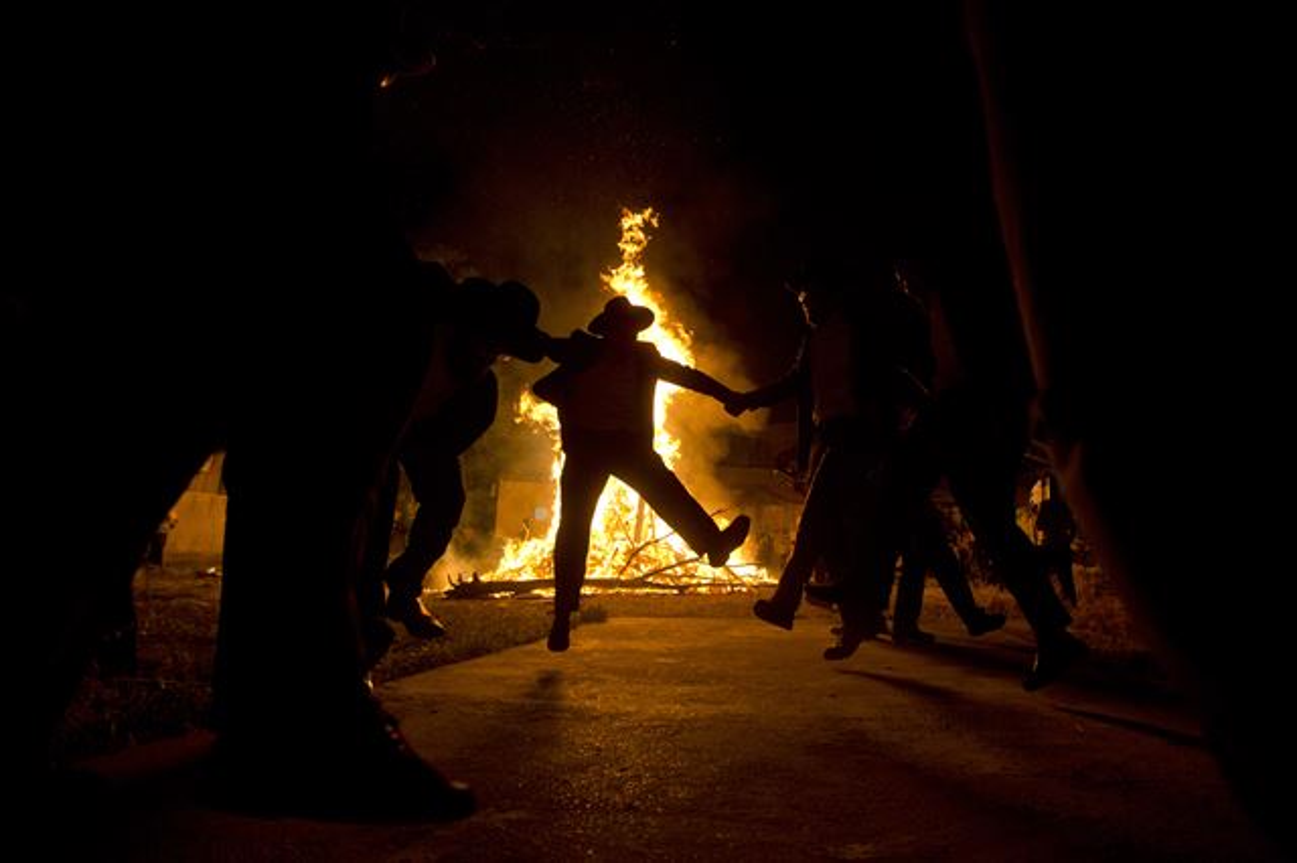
Let me know the depth of the person standing near fire at x=442, y=448. I need it in feet. Just the number.
11.6
